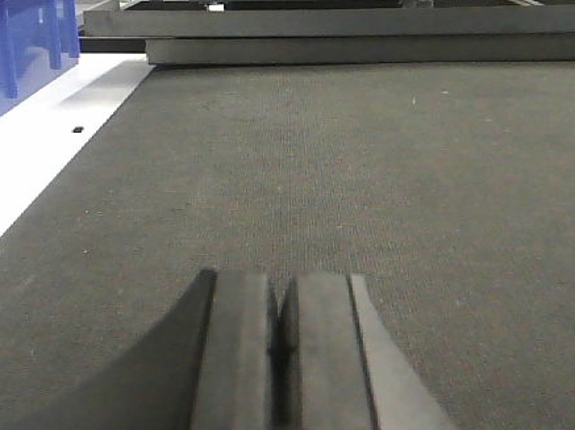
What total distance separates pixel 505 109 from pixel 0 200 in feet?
1.824

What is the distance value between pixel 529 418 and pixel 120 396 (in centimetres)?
27.0

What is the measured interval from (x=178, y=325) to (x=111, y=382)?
0.016 metres

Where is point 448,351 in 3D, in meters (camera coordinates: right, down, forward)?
(0.084, 0.071, 0.349)

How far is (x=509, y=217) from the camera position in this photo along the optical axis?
1.640 feet

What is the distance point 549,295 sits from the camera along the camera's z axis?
1.314 feet

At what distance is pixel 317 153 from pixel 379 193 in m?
0.114

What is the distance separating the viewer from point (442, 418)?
0.290 ft

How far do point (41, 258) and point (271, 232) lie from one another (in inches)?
6.42

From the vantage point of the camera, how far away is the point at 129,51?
1.237 metres

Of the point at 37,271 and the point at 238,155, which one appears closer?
the point at 37,271

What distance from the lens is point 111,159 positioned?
0.641 m

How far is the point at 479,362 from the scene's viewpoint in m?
0.343

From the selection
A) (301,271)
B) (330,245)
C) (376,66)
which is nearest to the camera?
(301,271)

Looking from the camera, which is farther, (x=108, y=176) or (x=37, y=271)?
(x=108, y=176)

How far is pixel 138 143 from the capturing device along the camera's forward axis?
681 mm

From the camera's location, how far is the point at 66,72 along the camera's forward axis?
3.663 ft

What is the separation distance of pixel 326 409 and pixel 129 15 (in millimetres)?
958

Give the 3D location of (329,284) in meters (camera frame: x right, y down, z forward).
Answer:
(0.007, 0.012, 0.111)

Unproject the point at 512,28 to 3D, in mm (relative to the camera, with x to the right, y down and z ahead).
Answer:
(334, -279, 971)

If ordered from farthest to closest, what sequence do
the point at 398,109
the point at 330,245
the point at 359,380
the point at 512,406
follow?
the point at 398,109 > the point at 330,245 > the point at 512,406 > the point at 359,380

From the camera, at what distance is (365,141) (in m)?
0.669

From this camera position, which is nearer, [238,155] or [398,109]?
[238,155]
